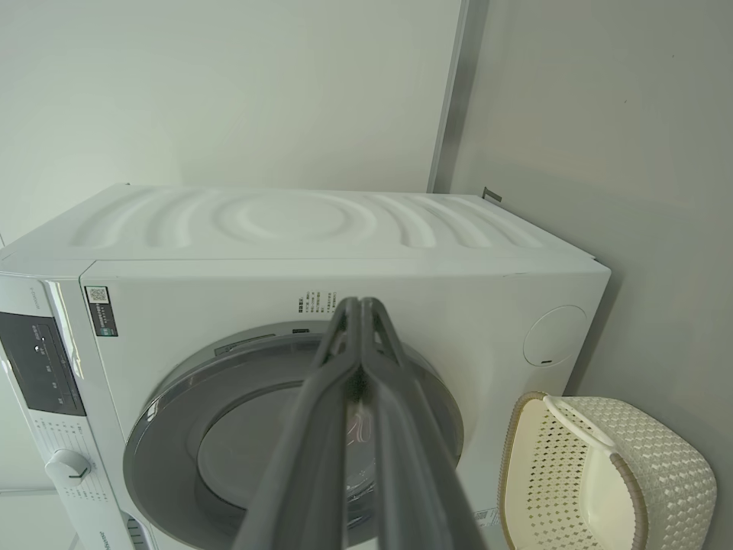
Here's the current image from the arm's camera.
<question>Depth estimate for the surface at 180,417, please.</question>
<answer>Around 431 millimetres.</answer>
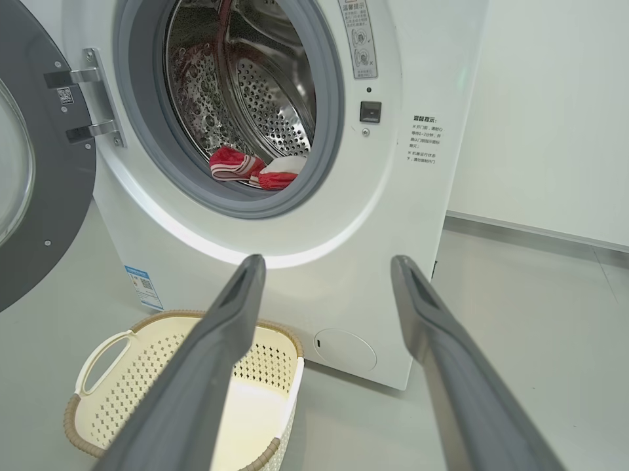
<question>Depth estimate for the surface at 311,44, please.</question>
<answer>Around 299 millimetres.</answer>
